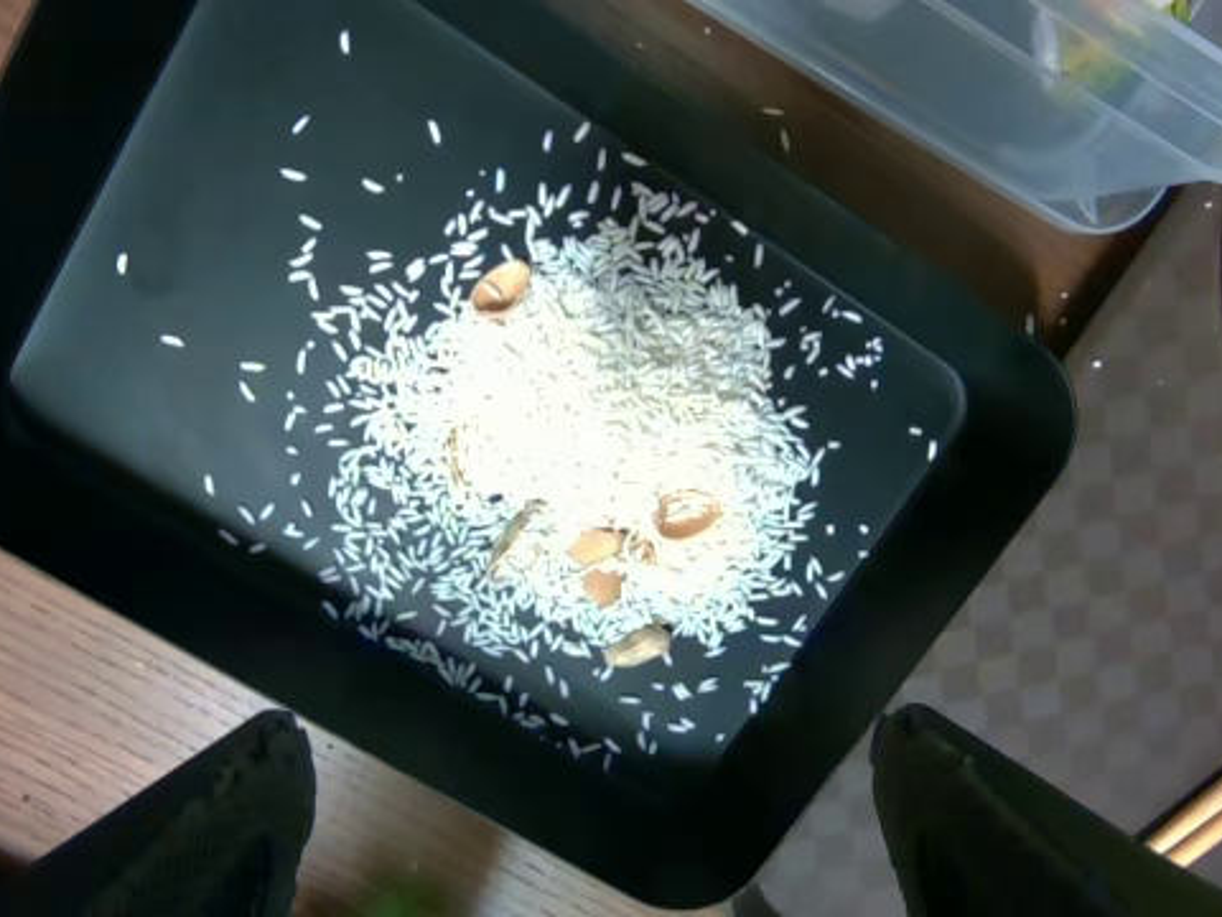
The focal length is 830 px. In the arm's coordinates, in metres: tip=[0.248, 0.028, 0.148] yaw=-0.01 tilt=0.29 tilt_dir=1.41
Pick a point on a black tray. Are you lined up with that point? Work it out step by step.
Black tray: pixel (57, 459)
Going straight down, the gripper lands at: (562, 486)
Offset right in the image ≈ -0.151 m
Offset up in the image ≈ 0.007 m
Image right, in the arm's axes = (cos(yaw), sin(yaw)) = (cos(-0.01), sin(-0.01)) = (1.000, -0.010)
Image up, in the arm's axes = (-sin(yaw), cos(yaw)) = (0.010, 1.000)
Move = offset right * image right + offset up * image up = -0.151 * (1.000, -0.010) + 0.007 * (0.010, 1.000) = (-0.151, 0.009) m
Goal = tip + move = (0.248, 0.028) + (-0.151, 0.009) = (0.097, 0.037) m
Length of the move = sqrt((-0.151)^2 + 0.009^2) = 0.151 m
Lined up (within 0.02 m)? 0.151 >= 0.02, so no
